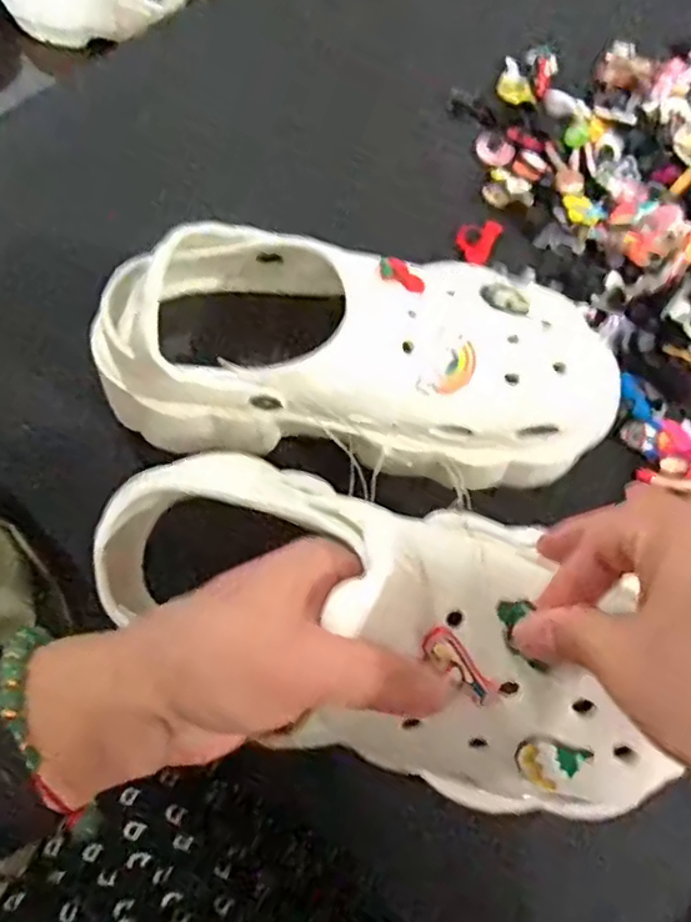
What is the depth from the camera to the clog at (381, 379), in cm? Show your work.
Opposite edges: (92, 325), (619, 395)
True size across the view ~ 28.0 cm
Apparent size = sqrt((619 - 92)**2 + (395 - 325)**2) = 532 px
Focal length ~ 770 px
Distance = focal length * true size / apparent size = 770 * 28.0 / 532 = 40.5 cm
